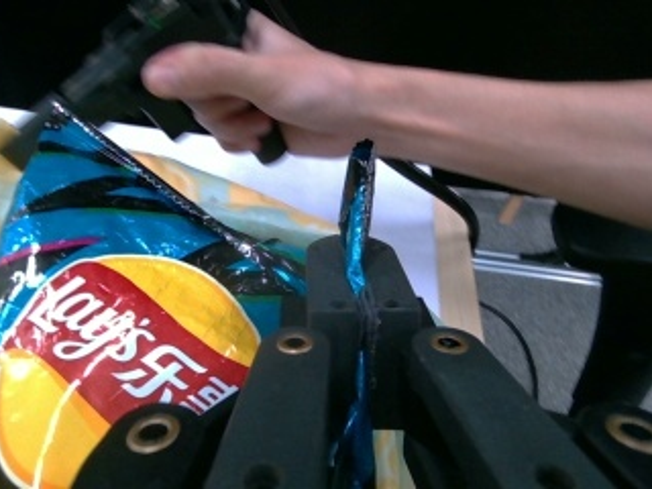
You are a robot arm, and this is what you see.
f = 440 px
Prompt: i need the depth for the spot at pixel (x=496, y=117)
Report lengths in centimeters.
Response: 24.1 centimeters

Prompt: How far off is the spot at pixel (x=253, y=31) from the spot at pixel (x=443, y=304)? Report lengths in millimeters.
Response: 219 millimeters

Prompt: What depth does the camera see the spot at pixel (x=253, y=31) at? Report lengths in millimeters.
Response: 219 millimeters

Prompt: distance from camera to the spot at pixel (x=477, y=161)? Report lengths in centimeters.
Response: 25.5 centimeters

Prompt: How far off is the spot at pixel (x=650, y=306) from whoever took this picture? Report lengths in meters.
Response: 0.380 meters

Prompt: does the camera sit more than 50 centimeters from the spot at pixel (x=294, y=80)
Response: nope

